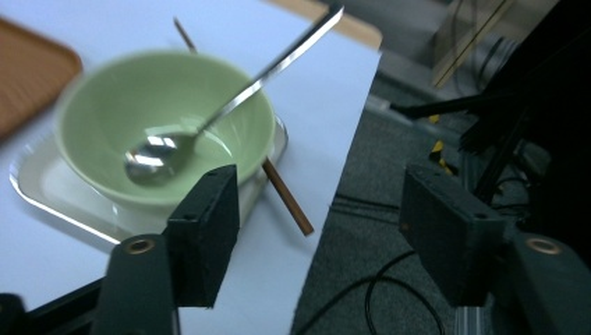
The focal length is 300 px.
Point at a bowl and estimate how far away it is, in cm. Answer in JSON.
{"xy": [152, 94], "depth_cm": 21.5}
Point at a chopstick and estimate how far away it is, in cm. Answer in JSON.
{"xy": [292, 205], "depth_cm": 20.8}
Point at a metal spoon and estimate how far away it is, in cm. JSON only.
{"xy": [156, 157], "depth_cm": 20.9}
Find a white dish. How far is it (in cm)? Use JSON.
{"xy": [46, 182], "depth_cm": 20.2}
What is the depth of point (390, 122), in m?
1.282
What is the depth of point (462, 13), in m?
1.180
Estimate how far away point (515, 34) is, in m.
1.146
